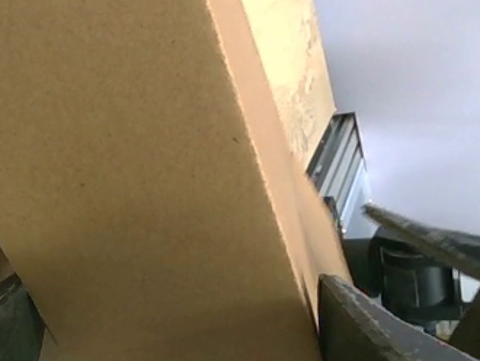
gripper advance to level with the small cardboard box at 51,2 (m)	0.010
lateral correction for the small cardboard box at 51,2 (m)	0.020 to the left
